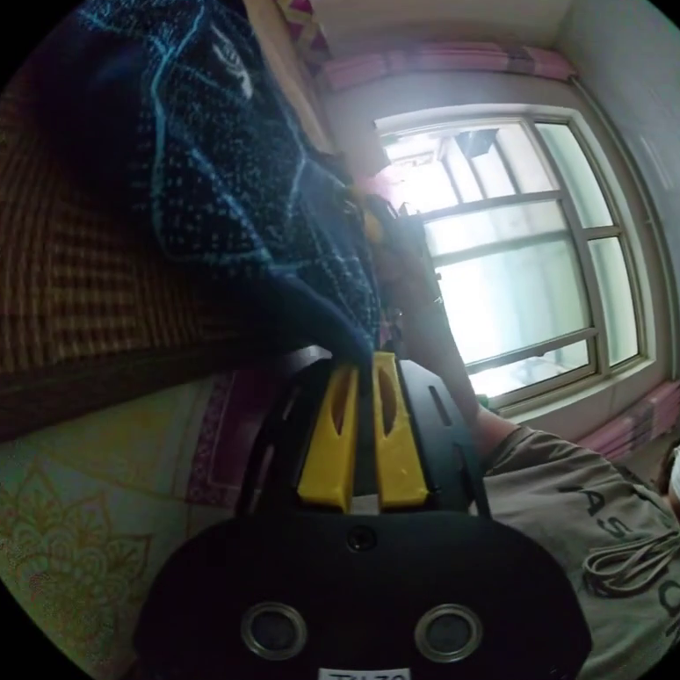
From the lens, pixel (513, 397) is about 1.61 m away.
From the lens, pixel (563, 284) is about 1.43 m away.
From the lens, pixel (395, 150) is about 1.61 m away.
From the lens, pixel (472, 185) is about 1.54 m away.
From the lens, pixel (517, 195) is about 1.41 m away.
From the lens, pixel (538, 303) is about 1.52 m away.
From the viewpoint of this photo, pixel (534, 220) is 1.42 m away.
